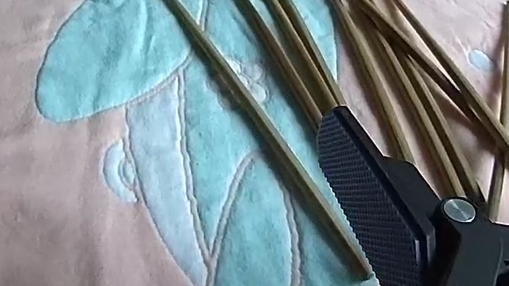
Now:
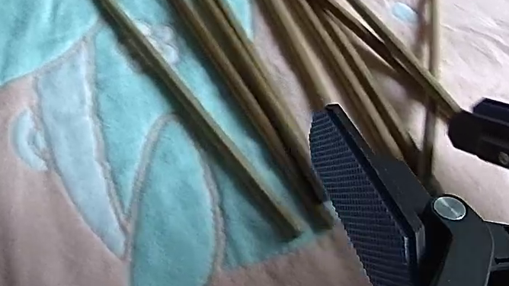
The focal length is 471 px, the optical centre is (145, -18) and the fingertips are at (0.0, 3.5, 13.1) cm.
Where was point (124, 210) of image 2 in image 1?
[209, 245]
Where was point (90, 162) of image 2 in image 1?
[179, 197]
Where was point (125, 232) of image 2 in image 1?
[208, 267]
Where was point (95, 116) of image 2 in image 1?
[185, 151]
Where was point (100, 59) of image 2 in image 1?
[191, 94]
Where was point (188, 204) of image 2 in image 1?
[270, 242]
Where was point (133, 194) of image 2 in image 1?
[218, 230]
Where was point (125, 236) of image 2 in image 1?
[208, 270]
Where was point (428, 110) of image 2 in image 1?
[497, 161]
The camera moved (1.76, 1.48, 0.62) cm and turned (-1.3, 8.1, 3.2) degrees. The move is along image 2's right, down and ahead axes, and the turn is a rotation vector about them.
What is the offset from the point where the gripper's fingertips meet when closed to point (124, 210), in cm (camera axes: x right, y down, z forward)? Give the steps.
Match in image 1: (209, 245)
Lens distortion: too large to triangulate
Depth by eye ≈ 18.9 cm
Right of the camera ≈ -0.9 cm
Down from the camera ≈ 9.9 cm
From the fingertips = (right, down, depth) - fingertips = (-0.9, 9.9, 18.9) - (0.0, 3.5, 13.1) = (-0.9, 6.4, 5.8) cm
Between the fingers? no
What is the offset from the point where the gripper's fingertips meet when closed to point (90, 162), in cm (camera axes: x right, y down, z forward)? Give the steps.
Match in image 1: (179, 197)
Lens distortion: too large to triangulate
Depth by eye ≈ 20.8 cm
Right of the camera ≈ -2.6 cm
Down from the camera ≈ 8.4 cm
From the fingertips = (right, down, depth) - fingertips = (-2.6, 8.4, 20.8) - (0.0, 3.5, 13.1) = (-2.6, 4.9, 7.7) cm
Between the fingers? no
